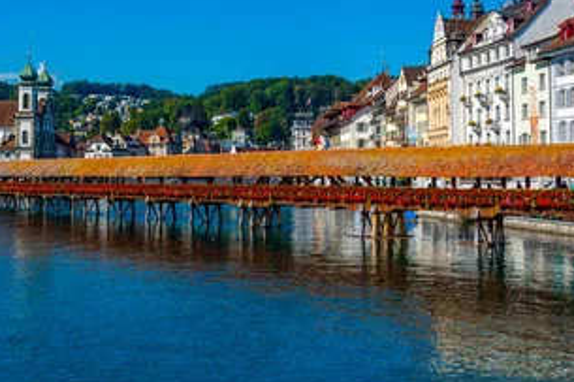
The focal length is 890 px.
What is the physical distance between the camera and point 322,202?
1739 inches

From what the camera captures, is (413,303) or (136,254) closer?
(413,303)

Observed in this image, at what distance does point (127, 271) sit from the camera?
33742 mm

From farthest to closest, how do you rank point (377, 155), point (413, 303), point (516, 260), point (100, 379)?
point (377, 155) > point (516, 260) > point (413, 303) > point (100, 379)

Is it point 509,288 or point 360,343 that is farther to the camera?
point 509,288

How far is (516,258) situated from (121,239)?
2120cm

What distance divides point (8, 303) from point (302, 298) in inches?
347

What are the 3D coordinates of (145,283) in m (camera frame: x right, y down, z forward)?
(-4.85, 3.16, 30.58)

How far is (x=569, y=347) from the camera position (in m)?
20.9

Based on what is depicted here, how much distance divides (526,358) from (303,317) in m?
6.43

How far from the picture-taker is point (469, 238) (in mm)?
47504

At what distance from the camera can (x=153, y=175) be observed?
6227cm

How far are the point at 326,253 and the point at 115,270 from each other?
33.2ft

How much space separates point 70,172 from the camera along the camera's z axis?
71.9 m

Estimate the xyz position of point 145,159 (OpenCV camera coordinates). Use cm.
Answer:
(-1030, -232, 6447)

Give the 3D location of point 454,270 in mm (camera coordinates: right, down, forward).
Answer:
(6118, 2879, 33716)

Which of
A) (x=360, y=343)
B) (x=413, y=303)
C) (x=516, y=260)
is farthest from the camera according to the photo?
(x=516, y=260)

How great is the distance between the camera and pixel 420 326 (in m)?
23.0

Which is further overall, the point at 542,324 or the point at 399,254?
the point at 399,254

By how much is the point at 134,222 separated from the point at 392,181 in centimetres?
2227

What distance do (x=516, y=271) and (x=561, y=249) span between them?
8.08m

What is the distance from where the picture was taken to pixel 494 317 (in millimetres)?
24256

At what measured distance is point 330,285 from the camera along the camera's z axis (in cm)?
2994
